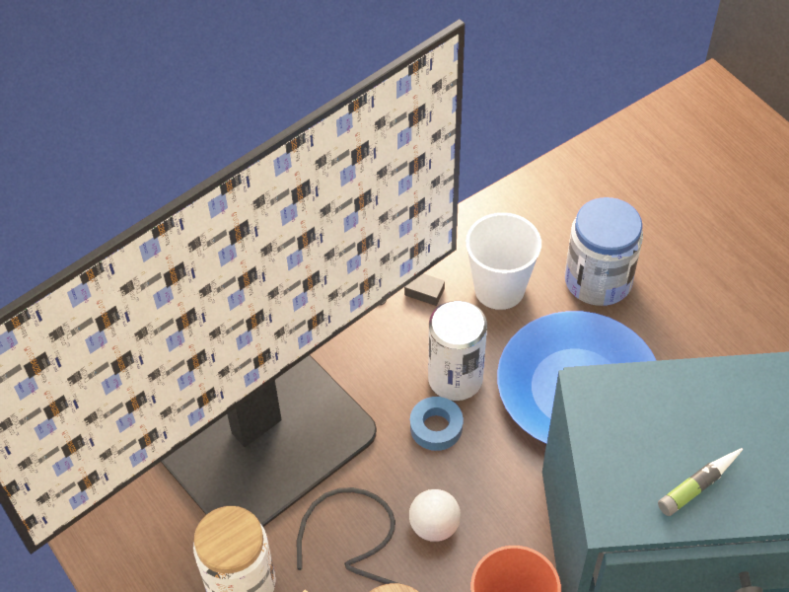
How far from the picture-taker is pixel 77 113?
3030 millimetres

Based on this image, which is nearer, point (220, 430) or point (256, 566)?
point (256, 566)

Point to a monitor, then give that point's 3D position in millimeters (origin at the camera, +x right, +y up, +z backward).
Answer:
[233, 312], at (-160, -16, -1319)

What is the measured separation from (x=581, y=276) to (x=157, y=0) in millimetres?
1934

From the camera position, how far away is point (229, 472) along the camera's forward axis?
152.6cm

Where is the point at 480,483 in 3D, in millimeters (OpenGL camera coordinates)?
(99, -215, -1524)

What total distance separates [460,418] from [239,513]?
1.007ft

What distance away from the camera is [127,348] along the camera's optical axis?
123.5cm

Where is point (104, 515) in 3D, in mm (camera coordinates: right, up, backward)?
(-329, -248, -1508)

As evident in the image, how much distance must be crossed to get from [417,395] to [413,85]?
44.9 centimetres

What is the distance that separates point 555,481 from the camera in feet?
4.667

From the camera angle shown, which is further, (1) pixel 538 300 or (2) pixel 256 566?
(1) pixel 538 300

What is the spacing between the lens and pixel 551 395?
1585 mm

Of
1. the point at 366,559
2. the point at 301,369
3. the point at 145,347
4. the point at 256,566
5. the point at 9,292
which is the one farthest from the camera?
the point at 9,292

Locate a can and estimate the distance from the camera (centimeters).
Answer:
(457,349), 149.0 centimeters

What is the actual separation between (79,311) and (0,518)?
56.69 inches

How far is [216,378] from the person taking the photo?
4.525ft

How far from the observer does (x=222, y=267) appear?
49.44 inches

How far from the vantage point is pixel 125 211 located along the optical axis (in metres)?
2.866
